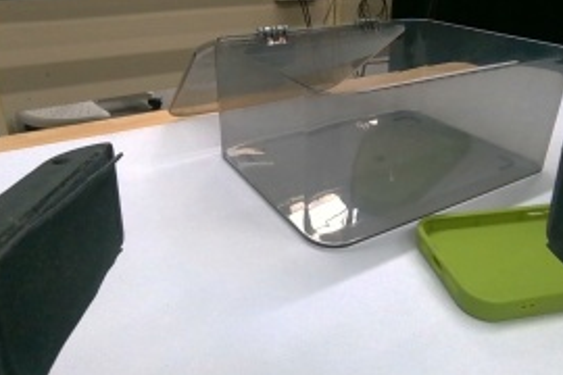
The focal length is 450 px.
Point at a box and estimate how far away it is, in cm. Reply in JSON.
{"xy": [388, 115], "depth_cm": 24.7}
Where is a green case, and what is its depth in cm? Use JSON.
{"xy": [507, 282], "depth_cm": 23.9}
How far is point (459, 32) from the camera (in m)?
0.41
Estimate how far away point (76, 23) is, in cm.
129.9
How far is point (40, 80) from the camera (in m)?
1.31
